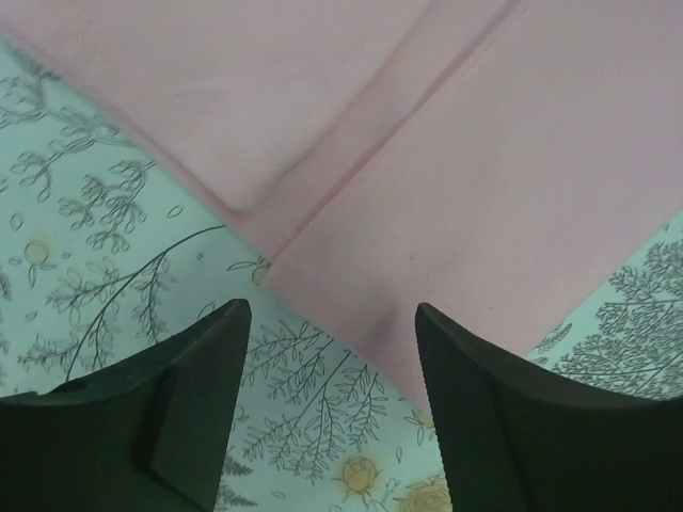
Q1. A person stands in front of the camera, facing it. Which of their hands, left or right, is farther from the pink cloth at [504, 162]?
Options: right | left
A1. right

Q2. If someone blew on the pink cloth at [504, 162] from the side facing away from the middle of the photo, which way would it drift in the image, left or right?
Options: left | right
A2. left

